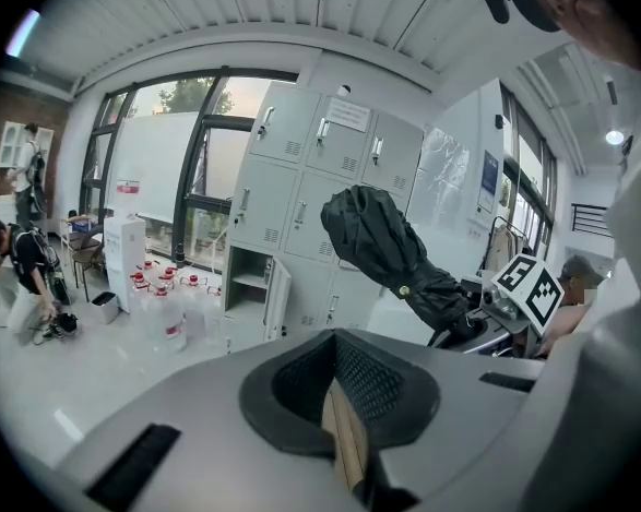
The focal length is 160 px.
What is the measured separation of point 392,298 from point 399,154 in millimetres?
858

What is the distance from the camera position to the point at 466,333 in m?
0.169

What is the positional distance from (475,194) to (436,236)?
1.152m

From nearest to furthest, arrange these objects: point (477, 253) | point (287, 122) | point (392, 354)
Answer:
1. point (392, 354)
2. point (287, 122)
3. point (477, 253)

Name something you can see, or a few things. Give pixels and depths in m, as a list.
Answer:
- open locker (249,298): 1.156 m

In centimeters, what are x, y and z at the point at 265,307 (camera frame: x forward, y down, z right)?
(94.3, 30.8, -32.7)

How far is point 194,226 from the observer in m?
1.608

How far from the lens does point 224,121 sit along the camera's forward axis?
1.265 m

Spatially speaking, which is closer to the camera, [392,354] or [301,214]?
[392,354]

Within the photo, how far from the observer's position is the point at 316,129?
0.730 m

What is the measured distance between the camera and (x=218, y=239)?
163.4 cm

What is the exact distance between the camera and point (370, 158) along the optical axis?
0.782 m

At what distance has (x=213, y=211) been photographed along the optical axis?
151.8 centimetres

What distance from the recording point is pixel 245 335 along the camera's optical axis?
37.99 inches

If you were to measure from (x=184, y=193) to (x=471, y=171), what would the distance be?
2.982 metres

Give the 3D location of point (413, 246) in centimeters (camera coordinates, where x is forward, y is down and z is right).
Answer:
(18.0, -1.1, 11.1)

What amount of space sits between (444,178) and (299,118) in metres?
0.966

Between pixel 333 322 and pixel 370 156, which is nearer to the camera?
pixel 370 156
